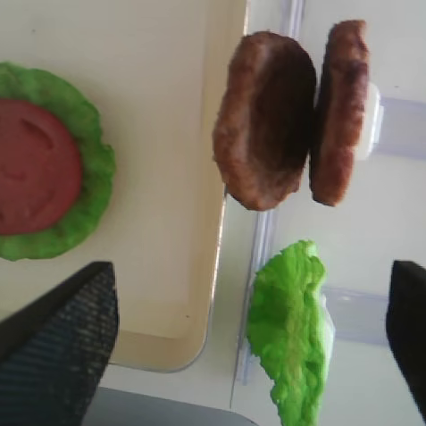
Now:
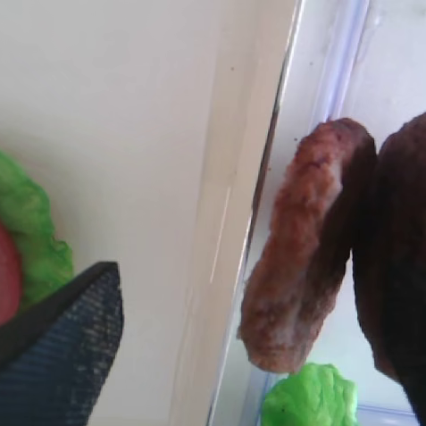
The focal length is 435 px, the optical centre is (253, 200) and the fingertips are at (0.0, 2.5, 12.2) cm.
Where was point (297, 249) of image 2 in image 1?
[241, 92]
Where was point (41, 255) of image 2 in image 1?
[94, 155]
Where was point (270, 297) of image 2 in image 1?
[228, 124]
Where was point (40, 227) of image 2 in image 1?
[93, 132]
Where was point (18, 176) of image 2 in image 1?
[79, 98]
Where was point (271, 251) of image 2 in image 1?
[227, 96]
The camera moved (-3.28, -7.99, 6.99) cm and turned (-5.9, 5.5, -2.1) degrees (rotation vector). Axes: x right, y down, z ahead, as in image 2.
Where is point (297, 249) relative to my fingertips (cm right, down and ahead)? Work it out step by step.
Match in image 1: (241, 92)
Lens distortion: small
Corrected for the turn = (241, 92) rotated by (5.9, -5.5, 2.1) degrees = (203, 41)
Shift in y = 41 - 249 = -208 px
Pixels from centre = 41 - 200 = -159 px
Depth = (focal length * move down - pixels from centre * move ahead) / shift = (435 * (-7.99) - (-159) * 6.99) / (-208) = (-3475.65 - (-1111.41)) / (-208) = -2364.24 / (-208) = 11.4 cm
Right of the camera = (x - centre x) * depth / focal length = (297 - 253) * 11.4 / 435 = 1.2 cm
Down from the camera = (y - centre y) * depth / focal length = (249 - 200) * 11.4 / 435 = 1.3 cm
From the fingertips = (right, down, depth) - fingertips = (1.2, 1.3, 11.4) - (0.0, 2.5, 12.2) = (1.2, -1.2, -0.8) cm
Is that point where the fingertips would close? maybe
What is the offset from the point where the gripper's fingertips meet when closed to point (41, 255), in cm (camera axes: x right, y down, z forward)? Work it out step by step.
Match in image 1: (94, 155)
Lens distortion: small
Corrected for the turn = (94, 155) rotated by (5.9, -5.5, 2.1) degrees = (44, 99)
Shift in y = 99 - 255 = -156 px
Pixels from centre = 99 - 200 = -101 px
Depth = (focal length * move down - pixels from centre * move ahead) / shift = (435 * (-7.99) - (-101) * 6.99) / (-156) = (-3475.65 - (-705.99)) / (-156) = -2769.66 / (-156) = 17.8 cm
Right of the camera = (x - centre x) * depth / focal length = (41 - 253) * 17.8 / 435 = -8.7 cm
Down from the camera = (y - centre y) * depth / focal length = (255 - 200) * 17.8 / 435 = 2.3 cm
From the fingertips = (right, down, depth) - fingertips = (-8.7, 2.3, 17.8) - (0.0, 2.5, 12.2) = (-8.7, -0.2, 5.6) cm
Is that point where the fingertips would close? no
